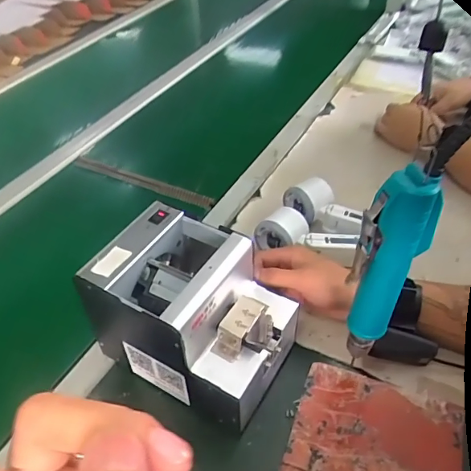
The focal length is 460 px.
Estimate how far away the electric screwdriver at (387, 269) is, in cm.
36.7
